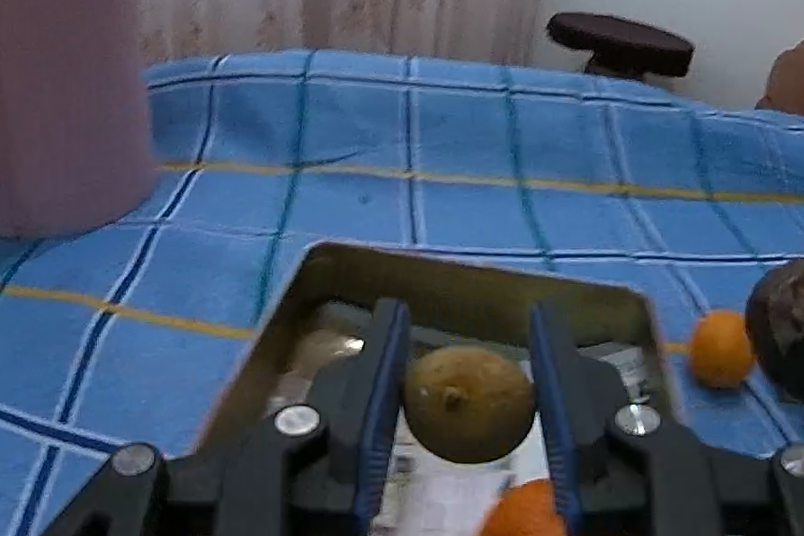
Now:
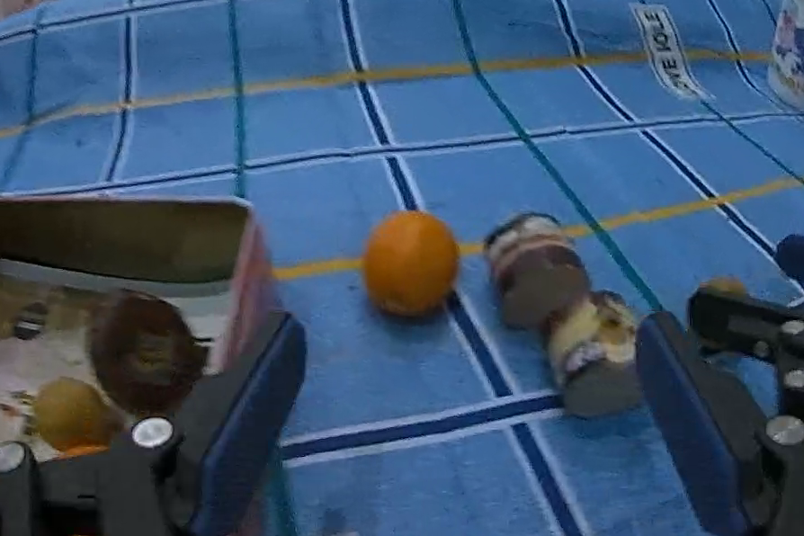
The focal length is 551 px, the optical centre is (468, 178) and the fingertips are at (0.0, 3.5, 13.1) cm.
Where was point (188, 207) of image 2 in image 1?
[588, 290]
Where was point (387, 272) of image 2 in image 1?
[713, 357]
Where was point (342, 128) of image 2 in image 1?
[619, 232]
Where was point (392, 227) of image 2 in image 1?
[712, 322]
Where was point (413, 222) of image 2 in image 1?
[728, 320]
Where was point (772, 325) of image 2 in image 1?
out of view
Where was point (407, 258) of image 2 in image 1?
[733, 346]
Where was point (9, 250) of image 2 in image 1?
[343, 294]
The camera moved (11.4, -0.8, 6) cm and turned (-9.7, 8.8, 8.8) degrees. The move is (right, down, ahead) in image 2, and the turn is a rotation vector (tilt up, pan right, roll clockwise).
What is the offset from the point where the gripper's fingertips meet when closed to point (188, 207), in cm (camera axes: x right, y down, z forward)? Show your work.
In image 1: (588, 290)
Lens distortion: too large to triangulate
Estimated depth ≈ 17.2 cm
Right of the camera ≈ -9.6 cm
Down from the camera ≈ 1.0 cm
Offset = (right, down, depth) − fingertips = (-9.6, 1.0, 17.2) − (0.0, 3.5, 13.1) = (-9.6, -2.5, 4.1) cm
Is that point where the fingertips would close? no
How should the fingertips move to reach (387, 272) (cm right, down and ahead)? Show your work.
In image 1: (713, 357)
Lens distortion: too large to triangulate
Estimated depth ≈ 18.8 cm
Right of the camera = (x − centre x) × depth / focal length = (387 − 468) × 18.8 / 551 = -2.8 cm
Down from the camera = (y − centre y) × depth / focal length = (272 − 178) × 18.8 / 551 = 3.2 cm
Offset = (right, down, depth) − fingertips = (-2.8, 3.2, 18.8) − (0.0, 3.5, 13.1) = (-2.8, -0.3, 5.7) cm
Is that point where the fingertips would close? no
